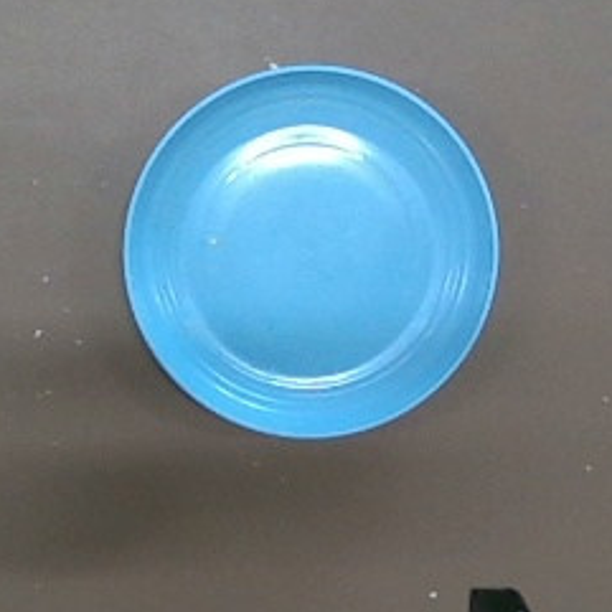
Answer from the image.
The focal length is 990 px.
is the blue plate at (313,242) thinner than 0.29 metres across yes
